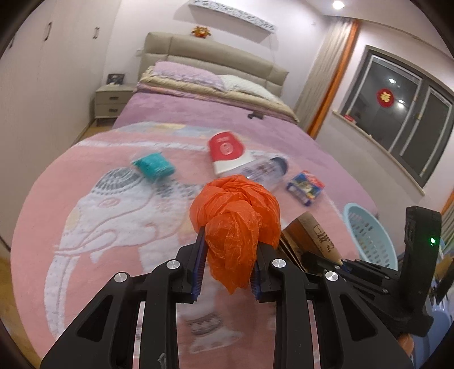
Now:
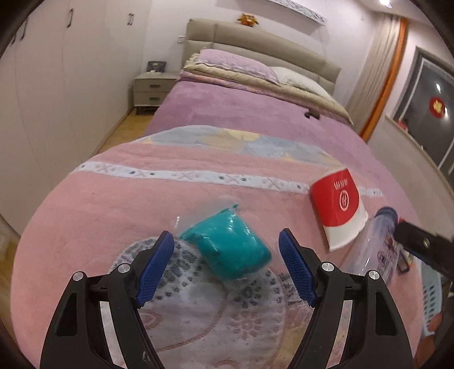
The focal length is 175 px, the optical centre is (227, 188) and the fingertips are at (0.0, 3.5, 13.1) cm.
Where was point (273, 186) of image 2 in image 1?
[185, 147]
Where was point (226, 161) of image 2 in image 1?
[159, 138]
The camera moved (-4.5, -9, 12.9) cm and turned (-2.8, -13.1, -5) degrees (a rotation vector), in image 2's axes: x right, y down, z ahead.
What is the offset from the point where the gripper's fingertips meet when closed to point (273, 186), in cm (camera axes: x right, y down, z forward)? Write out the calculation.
In image 1: (185, 147)
Lens distortion: small
Without the rotation = (185, 147) rotated by (2.8, 13.1, 5) degrees = (230, 137)
Disparity in y = 137 − 186 = -49 px
Pixels from centre = 137 − 188 = -51 px
Depth = (focal length × move down − pixels from centre × move ahead) / disparity = (175 × (-9) − (-51) × 12.9) / (-49) = (-1575 − (-657.9)) / (-49) = -917.1 / (-49) = 18.7 cm
Right of the camera ≈ 5.1 cm
Down from the camera ≈ -0.2 cm
Offset = (right, down, depth) − fingertips = (5.1, -0.2, 18.7) − (0.0, 3.5, 13.1) = (5.1, -3.7, 5.6) cm
Between the fingers? no
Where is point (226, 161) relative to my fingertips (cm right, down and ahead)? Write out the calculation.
In image 1: (159, 138)
Lens distortion: too large to triangulate
Depth ≈ 19.7 cm
Right of the camera = (x − centre x) × depth / focal length = (226 − 227) × 19.7 / 175 = -0.1 cm
Down from the camera = (y − centre y) × depth / focal length = (161 − 188) × 19.7 / 175 = -3.0 cm
Offset = (right, down, depth) − fingertips = (-0.1, -3.0, 19.7) − (0.0, 3.5, 13.1) = (-0.1, -6.5, 6.6) cm
Between the fingers? no
